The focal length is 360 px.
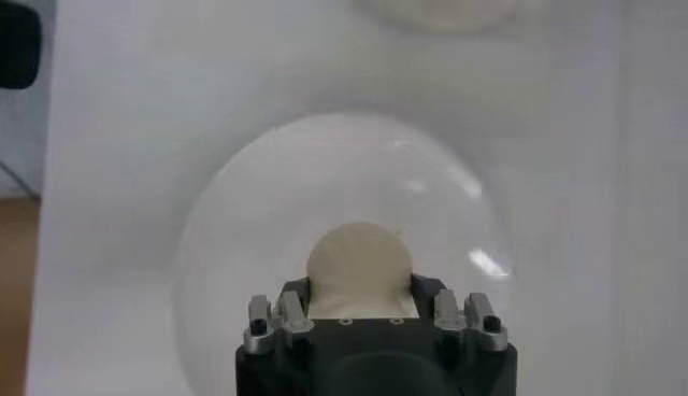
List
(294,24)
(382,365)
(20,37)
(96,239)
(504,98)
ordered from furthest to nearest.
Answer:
1. (20,37)
2. (504,98)
3. (294,24)
4. (96,239)
5. (382,365)

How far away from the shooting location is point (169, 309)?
11.71 inches

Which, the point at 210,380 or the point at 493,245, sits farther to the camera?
the point at 493,245

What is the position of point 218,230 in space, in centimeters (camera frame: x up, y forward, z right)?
(-2.2, 29.6, -10.7)

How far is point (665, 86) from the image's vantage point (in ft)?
1.39

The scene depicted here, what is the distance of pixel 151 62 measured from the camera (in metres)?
0.30

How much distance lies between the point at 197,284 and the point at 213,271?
0.02 meters

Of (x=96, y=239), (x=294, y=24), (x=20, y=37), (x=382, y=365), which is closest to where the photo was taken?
(x=382, y=365)

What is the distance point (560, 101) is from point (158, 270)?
450 millimetres

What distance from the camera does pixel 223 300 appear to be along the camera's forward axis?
0.30 m

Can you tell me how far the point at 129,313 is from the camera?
0.29 metres

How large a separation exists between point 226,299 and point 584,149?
419 millimetres

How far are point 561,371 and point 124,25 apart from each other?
55.6 centimetres

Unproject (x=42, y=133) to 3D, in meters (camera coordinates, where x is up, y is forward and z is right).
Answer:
(0.144, 0.715, -0.621)

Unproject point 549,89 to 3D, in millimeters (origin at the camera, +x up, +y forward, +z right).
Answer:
(130, 398, 230)

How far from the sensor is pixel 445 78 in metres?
0.37

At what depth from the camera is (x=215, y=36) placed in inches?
12.28

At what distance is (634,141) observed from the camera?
41.9 centimetres

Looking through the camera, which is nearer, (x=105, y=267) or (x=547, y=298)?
(x=105, y=267)

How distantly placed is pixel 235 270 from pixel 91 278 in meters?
0.11

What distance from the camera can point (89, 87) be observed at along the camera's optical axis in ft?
0.94

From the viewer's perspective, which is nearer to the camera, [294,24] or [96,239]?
[96,239]

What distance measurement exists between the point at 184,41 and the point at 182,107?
0.06m
